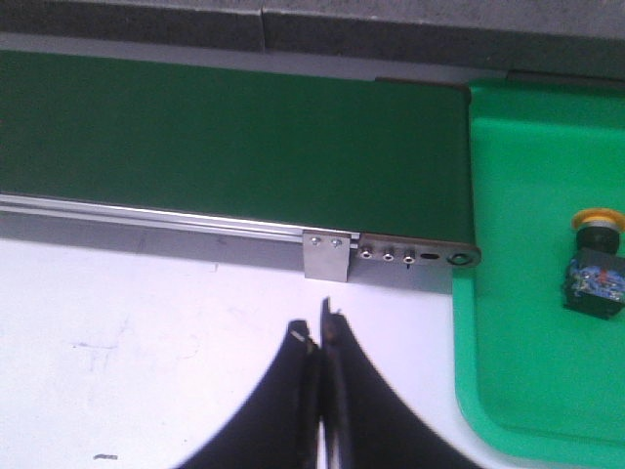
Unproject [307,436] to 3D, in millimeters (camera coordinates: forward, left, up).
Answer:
(70, 0, -31)

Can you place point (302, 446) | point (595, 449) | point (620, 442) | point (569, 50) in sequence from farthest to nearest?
point (569, 50) > point (620, 442) > point (595, 449) > point (302, 446)

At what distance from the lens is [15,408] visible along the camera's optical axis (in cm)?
32.8

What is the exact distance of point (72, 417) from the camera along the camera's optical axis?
1.067 ft

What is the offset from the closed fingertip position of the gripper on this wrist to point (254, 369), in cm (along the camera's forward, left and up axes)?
(22.6, 4.2, -7.2)

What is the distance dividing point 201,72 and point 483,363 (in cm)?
31.7

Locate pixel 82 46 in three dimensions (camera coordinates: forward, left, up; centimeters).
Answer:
(46.5, 21.7, 16.9)

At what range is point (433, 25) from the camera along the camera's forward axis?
0.404m

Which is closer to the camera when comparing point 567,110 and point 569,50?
point 569,50

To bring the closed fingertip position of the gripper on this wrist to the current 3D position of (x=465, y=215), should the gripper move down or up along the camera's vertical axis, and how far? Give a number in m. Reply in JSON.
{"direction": "up", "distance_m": 0.037}

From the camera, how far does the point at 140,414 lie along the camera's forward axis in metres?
0.326

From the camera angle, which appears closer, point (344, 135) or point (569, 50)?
point (344, 135)

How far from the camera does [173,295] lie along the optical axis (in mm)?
374

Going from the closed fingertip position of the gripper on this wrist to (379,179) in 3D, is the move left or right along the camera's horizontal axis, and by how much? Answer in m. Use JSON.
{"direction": "right", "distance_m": 0.048}

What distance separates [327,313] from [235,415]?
0.967ft

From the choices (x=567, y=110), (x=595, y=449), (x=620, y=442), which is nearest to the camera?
(x=595, y=449)

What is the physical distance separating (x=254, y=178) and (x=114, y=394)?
0.178 m

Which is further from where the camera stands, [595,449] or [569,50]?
[569,50]

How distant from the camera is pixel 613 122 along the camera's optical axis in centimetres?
45.2

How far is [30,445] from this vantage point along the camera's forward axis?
12.43 inches

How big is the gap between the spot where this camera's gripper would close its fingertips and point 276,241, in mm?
226

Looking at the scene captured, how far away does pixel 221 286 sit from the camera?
37.8cm

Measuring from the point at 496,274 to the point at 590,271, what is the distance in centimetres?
6.4

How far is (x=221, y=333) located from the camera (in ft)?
1.172

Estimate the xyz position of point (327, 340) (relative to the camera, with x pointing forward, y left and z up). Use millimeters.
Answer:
(98, -4, -24)

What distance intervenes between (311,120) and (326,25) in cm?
9.9
